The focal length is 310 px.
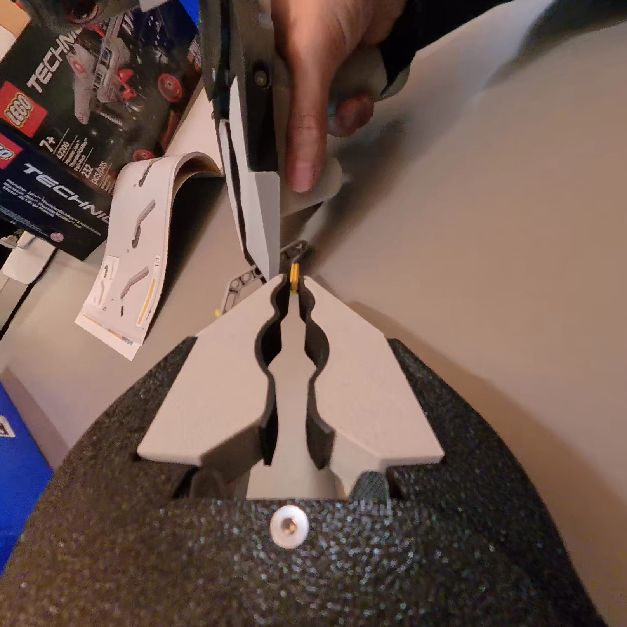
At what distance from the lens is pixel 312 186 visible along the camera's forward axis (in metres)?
0.17

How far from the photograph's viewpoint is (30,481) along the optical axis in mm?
208

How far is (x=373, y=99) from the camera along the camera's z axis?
7.43 inches

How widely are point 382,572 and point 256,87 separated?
162 millimetres

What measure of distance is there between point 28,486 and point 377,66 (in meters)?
0.35

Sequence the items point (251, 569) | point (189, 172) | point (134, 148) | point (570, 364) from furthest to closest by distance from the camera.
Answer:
1. point (134, 148)
2. point (189, 172)
3. point (570, 364)
4. point (251, 569)

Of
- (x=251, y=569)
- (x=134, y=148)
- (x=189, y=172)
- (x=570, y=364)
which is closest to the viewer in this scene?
(x=251, y=569)

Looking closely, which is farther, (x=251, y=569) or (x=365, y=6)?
(x=365, y=6)

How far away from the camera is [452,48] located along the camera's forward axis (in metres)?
0.21

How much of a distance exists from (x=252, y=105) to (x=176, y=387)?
123mm

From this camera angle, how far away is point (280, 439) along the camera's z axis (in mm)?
164

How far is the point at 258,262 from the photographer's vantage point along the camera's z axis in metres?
0.18

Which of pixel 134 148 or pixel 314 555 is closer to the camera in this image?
pixel 314 555

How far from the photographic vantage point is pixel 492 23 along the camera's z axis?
20.6 centimetres

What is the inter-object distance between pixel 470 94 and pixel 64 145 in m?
0.33

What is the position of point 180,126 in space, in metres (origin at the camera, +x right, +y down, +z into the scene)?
(-0.163, -0.226, 0.365)

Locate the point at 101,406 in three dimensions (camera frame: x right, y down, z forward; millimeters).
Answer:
(-172, 75, 239)

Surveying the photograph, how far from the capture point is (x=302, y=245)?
200mm

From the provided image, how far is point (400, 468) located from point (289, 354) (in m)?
0.12

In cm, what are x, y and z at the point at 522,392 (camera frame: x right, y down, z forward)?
(8.0, 3.0, 12.8)

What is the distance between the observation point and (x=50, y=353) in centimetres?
30.6

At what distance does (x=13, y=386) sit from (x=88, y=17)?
1.179 feet
